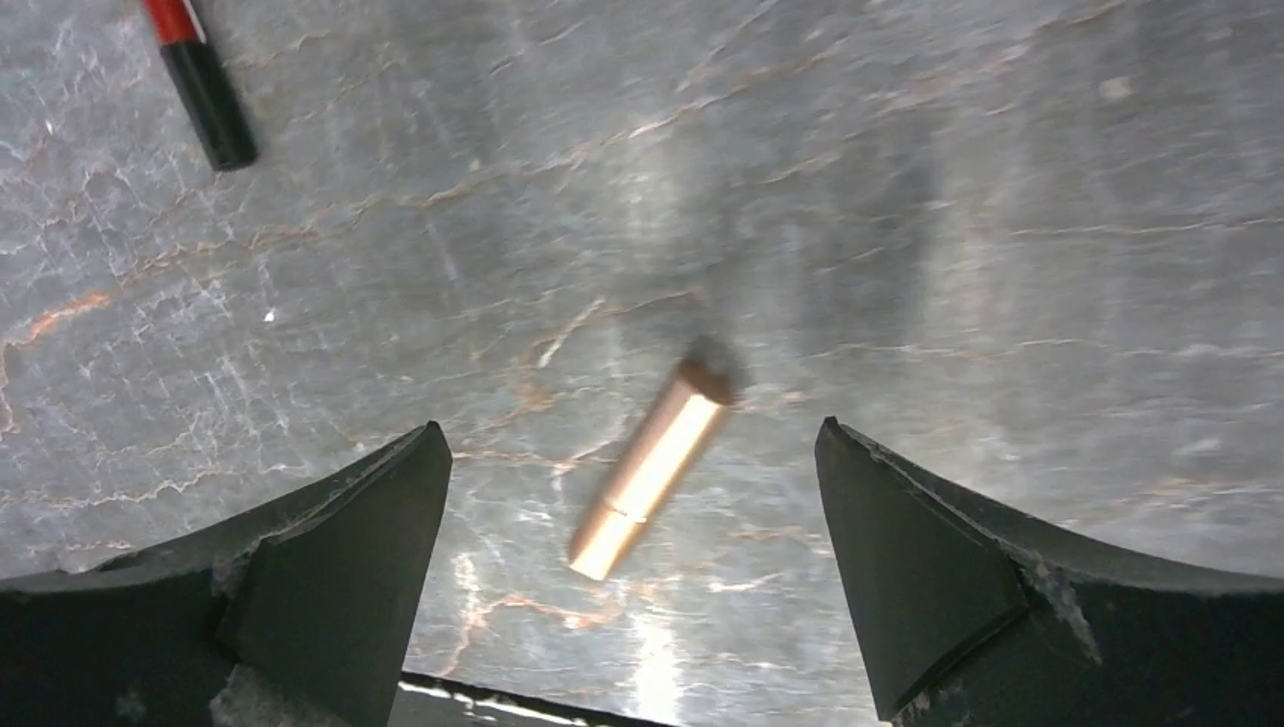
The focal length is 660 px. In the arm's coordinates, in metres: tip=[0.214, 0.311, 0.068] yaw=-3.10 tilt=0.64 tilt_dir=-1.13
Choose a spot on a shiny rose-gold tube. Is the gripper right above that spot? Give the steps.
Shiny rose-gold tube: pixel (688, 412)
Spot straight below the gripper: (686, 364)
Error right in the image ≈ 0.002 m
Error up in the image ≈ -0.013 m
Image right, in the arm's axes = (cos(yaw), sin(yaw)) = (cos(-3.10), sin(-3.10)) = (-0.999, -0.042)
Image up, in the arm's axes = (-sin(yaw), cos(yaw)) = (0.042, -0.999)
Move = error right · image right + error up · image up = 0.002 · (-0.999, -0.042) + (-0.013) · (0.042, -0.999) = (-0.003, 0.013) m
Target = tip + move = (0.214, 0.311) + (-0.003, 0.013) = (0.211, 0.324) m
Length of the move = √((-0.003)² + 0.013²) = 0.013 m
Lined up (within 0.02 m)? 0.013 < 0.02, so yes
